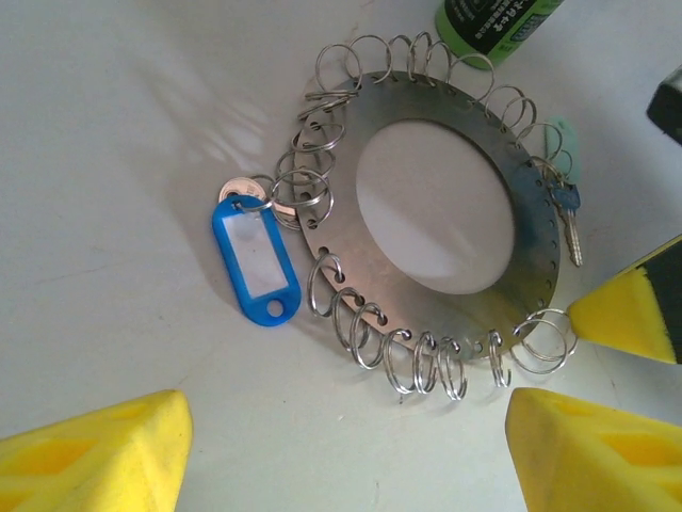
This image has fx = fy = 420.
Does reaching the small key at [565, 194] mean moving the hand left or right?
Answer:
right
Is the blue tag at [261, 272] left or right of the robot hand?
Answer:
left
How far must the jaws travel forward to reach the level of the small key at [565, 194]? [metres] Just the number.
Answer:
0.149
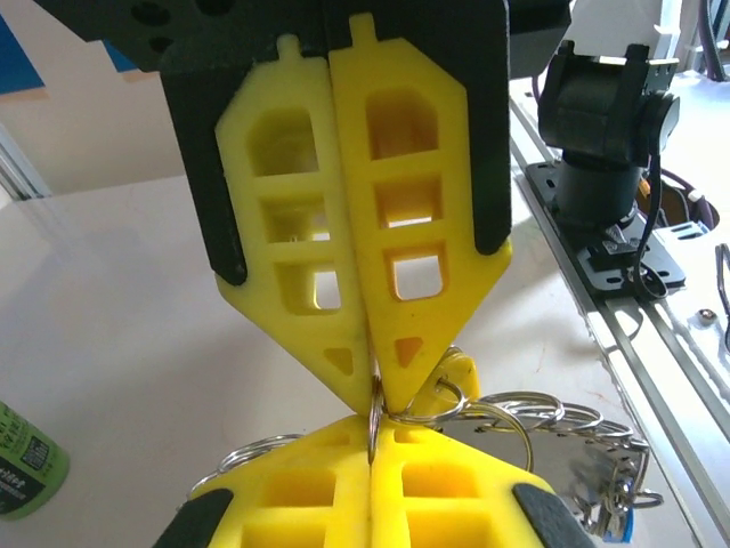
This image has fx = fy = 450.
Does reaching the green cylinder mean moving the hand left or right?
Answer:
left
How far must the jaws travel forward to reach the level of the green cylinder? [metres] Just the number.
Answer:
0.130
